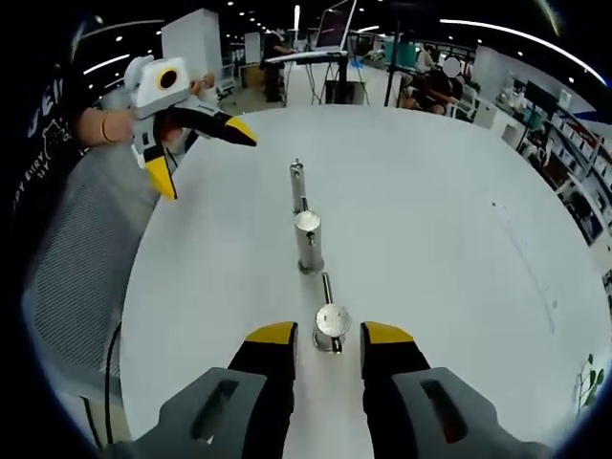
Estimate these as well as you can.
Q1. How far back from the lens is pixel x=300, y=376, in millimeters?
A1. About 132 mm

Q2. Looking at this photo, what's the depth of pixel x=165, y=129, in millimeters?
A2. About 181 mm

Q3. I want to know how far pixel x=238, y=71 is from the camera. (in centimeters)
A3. About 320.2 cm

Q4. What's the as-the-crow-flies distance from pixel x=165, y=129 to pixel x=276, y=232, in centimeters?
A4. About 20.8 cm

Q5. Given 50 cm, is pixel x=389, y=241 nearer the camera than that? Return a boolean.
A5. True

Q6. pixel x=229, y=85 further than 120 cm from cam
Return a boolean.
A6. True

